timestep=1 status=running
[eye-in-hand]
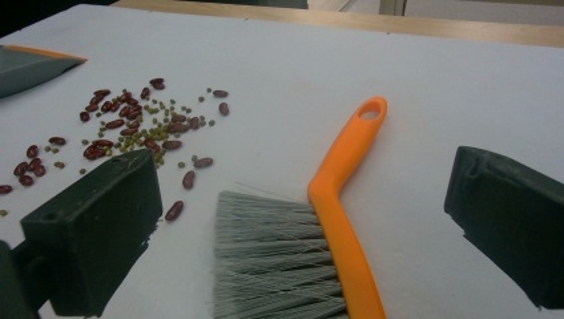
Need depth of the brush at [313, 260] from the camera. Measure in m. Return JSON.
{"value_m": 0.16}
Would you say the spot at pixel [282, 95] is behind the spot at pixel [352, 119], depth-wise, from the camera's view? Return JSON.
{"value": true}
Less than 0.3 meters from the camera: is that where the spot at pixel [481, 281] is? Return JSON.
{"value": true}
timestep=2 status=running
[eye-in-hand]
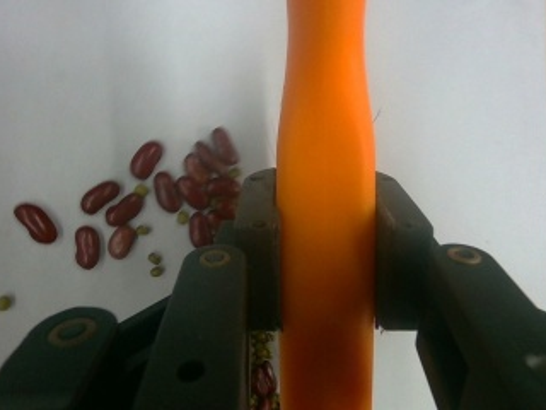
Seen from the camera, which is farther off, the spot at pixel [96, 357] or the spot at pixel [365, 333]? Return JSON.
{"value": "spot at pixel [365, 333]"}
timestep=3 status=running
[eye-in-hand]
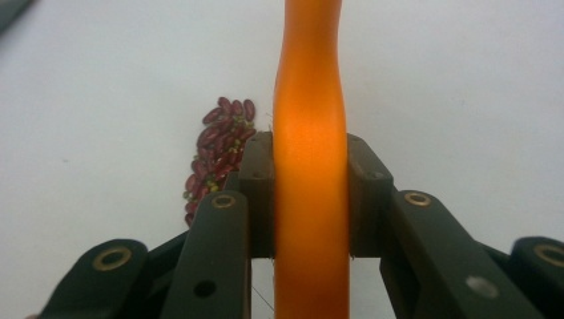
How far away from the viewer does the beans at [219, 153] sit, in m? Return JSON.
{"value_m": 0.21}
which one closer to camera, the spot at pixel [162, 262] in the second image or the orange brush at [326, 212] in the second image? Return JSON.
{"value": "orange brush at [326, 212] in the second image"}
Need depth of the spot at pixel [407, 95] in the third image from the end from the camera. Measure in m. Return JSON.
{"value_m": 0.26}
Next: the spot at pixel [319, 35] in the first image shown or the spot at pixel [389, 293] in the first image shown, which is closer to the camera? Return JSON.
{"value": "spot at pixel [389, 293] in the first image shown"}
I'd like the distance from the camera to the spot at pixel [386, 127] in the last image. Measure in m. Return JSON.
{"value_m": 0.21}
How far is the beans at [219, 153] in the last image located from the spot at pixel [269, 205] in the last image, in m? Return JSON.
{"value_m": 0.14}
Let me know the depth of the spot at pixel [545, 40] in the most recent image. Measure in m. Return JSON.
{"value_m": 0.21}
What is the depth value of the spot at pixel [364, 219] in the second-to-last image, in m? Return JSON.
{"value_m": 0.08}
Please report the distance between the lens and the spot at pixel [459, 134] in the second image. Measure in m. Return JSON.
{"value_m": 0.23}
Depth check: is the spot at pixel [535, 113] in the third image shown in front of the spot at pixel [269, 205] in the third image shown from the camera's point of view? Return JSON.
{"value": false}
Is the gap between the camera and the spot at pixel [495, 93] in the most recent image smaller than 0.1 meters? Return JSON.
{"value": false}
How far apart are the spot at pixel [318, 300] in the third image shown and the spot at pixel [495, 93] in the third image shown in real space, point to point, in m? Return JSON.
{"value_m": 0.21}
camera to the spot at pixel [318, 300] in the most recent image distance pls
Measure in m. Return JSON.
{"value_m": 0.08}
